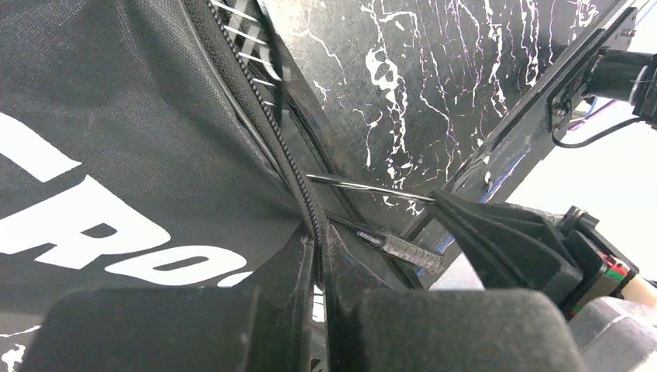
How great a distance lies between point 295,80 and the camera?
0.746ft

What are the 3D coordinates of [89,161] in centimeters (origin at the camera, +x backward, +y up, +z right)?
(-18.1, 1.5, -12.6)

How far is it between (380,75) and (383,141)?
0.060 metres

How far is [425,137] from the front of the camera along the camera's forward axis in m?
0.333

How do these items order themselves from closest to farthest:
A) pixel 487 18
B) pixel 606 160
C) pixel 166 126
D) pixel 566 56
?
pixel 166 126 → pixel 487 18 → pixel 566 56 → pixel 606 160

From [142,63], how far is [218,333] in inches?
7.11

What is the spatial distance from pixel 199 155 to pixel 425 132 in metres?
0.219

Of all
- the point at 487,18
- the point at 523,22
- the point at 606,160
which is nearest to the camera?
the point at 487,18

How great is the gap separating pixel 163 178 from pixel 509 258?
21.3cm

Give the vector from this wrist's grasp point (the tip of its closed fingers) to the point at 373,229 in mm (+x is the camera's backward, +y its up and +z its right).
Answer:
(-192, -22, 54)

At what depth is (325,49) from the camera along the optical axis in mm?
229

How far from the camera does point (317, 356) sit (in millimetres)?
397

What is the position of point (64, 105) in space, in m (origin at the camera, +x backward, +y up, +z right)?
(-0.165, 0.042, -0.128)

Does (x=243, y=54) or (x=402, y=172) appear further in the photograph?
(x=402, y=172)

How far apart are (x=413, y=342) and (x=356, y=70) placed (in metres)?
0.245

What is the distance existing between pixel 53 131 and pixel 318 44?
6.28 inches

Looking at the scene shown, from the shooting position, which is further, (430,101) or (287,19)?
(430,101)

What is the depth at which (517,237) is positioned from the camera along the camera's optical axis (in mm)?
197

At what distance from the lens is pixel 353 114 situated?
10.57 inches

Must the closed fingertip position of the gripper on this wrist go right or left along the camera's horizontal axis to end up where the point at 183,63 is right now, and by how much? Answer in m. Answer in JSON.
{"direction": "left", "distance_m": 0.071}

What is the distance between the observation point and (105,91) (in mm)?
170

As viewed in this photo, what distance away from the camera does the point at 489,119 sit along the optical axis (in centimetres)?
38.8

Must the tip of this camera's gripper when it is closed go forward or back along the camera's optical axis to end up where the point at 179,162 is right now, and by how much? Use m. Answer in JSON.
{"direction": "forward", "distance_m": 0.055}

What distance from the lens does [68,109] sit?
166 mm

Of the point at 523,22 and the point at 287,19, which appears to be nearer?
the point at 287,19

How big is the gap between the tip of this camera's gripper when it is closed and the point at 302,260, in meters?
0.051

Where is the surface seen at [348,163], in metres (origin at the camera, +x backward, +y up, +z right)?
(-0.288, 0.023, 0.022)
